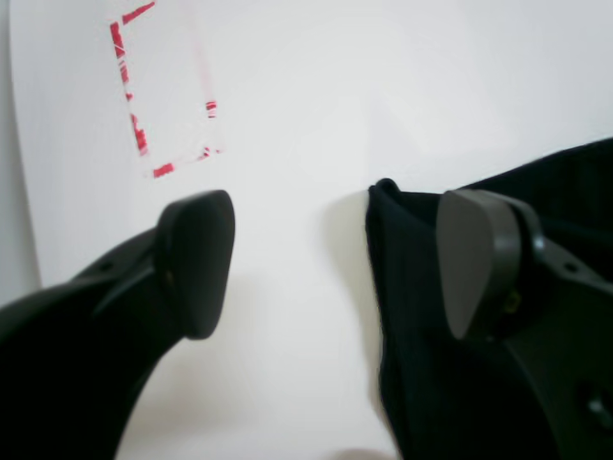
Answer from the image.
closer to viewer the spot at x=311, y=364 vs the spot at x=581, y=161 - the spot at x=581, y=161
